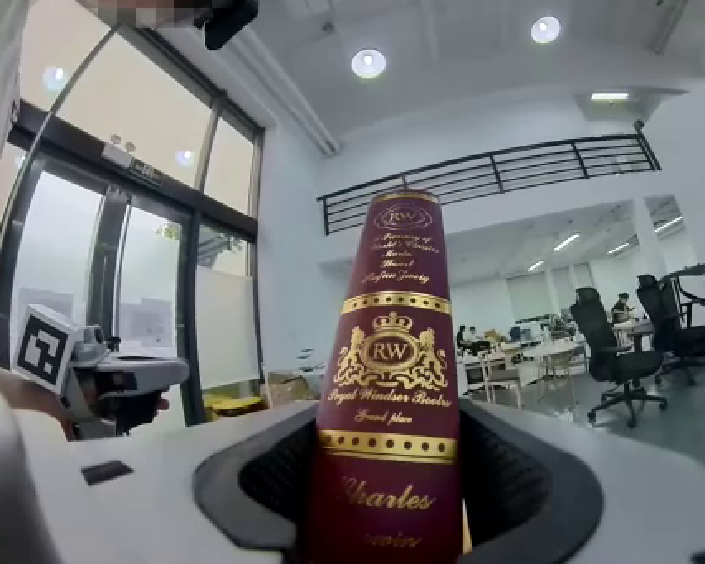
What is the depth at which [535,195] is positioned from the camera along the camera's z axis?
309.1 centimetres

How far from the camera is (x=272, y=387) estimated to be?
2.518m

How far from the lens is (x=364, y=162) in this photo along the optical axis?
4.599m

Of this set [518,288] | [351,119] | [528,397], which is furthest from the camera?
[518,288]

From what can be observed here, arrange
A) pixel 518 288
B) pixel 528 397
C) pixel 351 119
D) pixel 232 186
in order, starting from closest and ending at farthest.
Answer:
pixel 528 397 → pixel 232 186 → pixel 351 119 → pixel 518 288

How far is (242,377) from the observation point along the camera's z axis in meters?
2.890

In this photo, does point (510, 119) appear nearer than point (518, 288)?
Yes

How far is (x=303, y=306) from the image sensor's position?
3.771 metres

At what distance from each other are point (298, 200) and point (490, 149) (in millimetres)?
3469

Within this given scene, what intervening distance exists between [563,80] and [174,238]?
690.5cm

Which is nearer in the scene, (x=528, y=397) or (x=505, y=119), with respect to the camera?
(x=528, y=397)

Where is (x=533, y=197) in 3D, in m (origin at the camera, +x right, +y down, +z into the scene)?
(2.749, -1.325, 3.101)

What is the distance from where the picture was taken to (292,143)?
161.50 inches

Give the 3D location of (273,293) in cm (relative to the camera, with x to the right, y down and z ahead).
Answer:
(-102.2, 14.9, 323.2)

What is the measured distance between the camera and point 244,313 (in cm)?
313.4

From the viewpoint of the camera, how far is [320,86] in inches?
169.98

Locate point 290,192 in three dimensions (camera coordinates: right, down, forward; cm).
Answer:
(-101.7, -142.2, 389.2)

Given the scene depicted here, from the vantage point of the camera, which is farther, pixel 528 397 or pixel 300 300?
pixel 300 300

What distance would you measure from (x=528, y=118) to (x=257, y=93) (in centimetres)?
478.9

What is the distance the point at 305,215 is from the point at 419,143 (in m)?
2.518

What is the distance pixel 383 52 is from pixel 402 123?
4.814 ft

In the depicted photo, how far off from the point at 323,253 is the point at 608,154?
5.515 meters

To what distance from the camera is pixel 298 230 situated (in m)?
3.963
